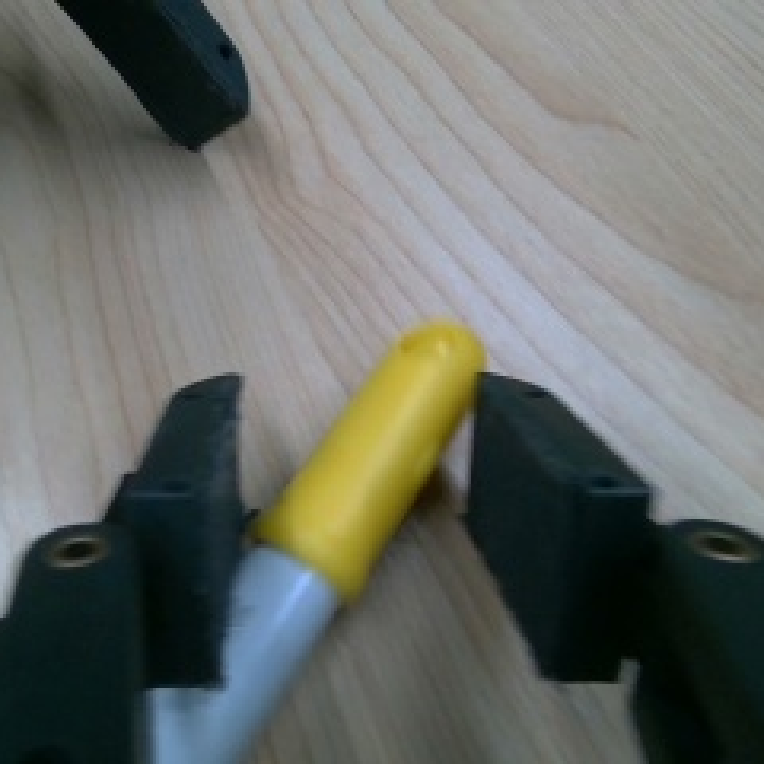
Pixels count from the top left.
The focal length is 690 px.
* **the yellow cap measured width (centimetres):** 1.3
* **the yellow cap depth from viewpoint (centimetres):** 8.3
